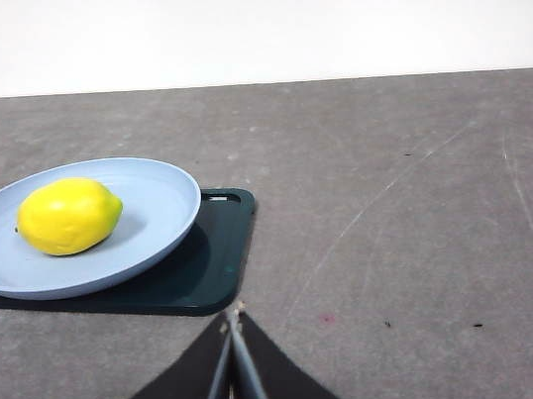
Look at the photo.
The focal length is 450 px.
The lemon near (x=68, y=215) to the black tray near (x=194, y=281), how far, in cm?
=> 10.4 cm
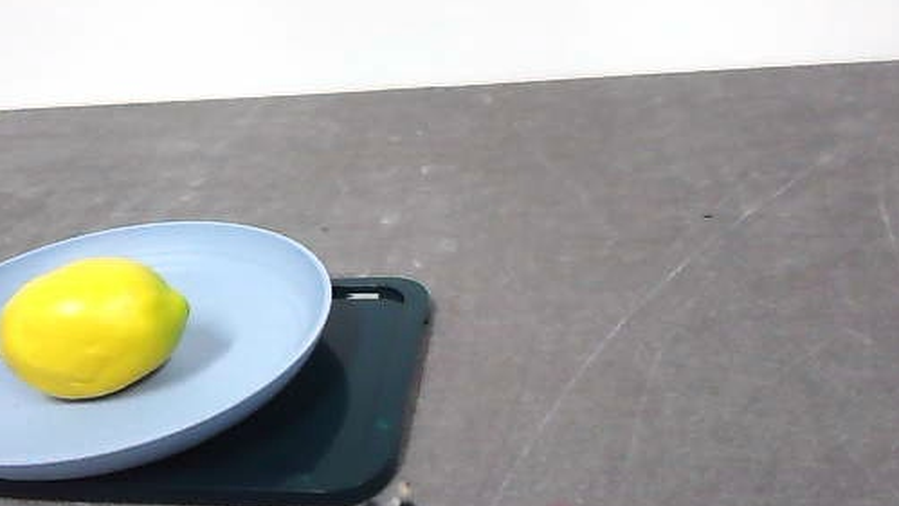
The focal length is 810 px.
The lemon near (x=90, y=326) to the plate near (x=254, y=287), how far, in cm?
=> 10.0 cm
